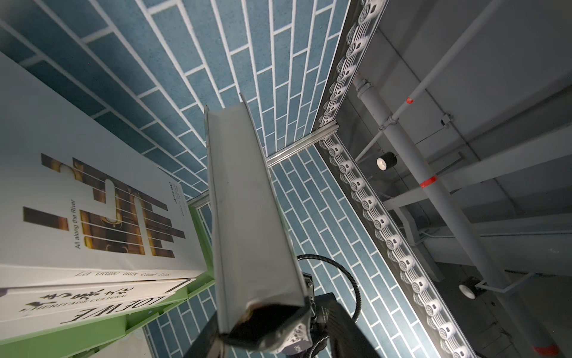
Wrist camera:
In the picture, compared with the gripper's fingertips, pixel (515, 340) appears lower.
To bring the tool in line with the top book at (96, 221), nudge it left.
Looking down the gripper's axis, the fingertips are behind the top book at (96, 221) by 3.6 inches.
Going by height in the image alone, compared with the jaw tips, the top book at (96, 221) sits higher.
